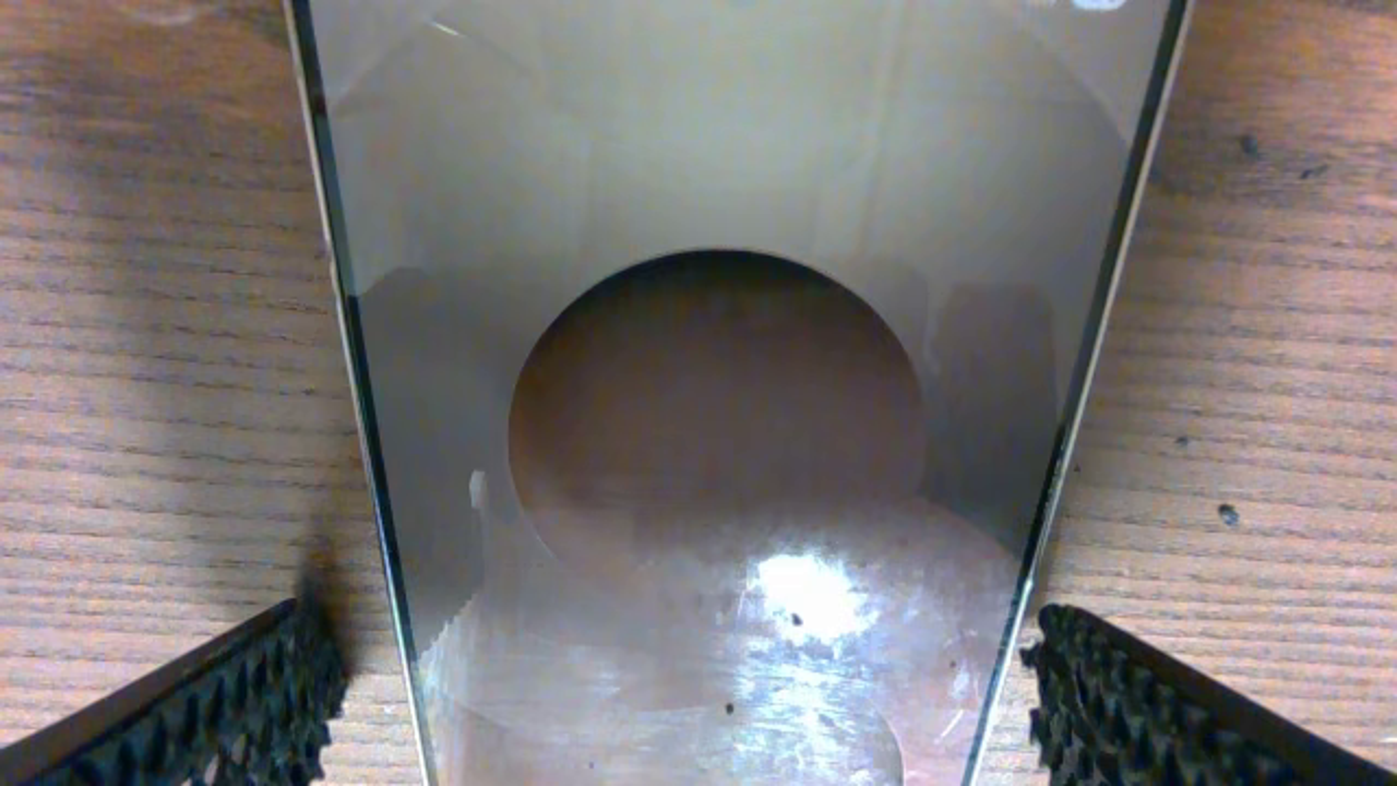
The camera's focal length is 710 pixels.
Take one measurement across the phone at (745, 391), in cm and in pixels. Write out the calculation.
True span ≈ 8.5 cm
Endpoints: (354, 391), (1085, 391)
Span in pixels = 1085 - 354 = 731 px
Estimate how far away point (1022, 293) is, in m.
0.079
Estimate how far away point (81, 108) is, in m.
0.070
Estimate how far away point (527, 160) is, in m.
0.072
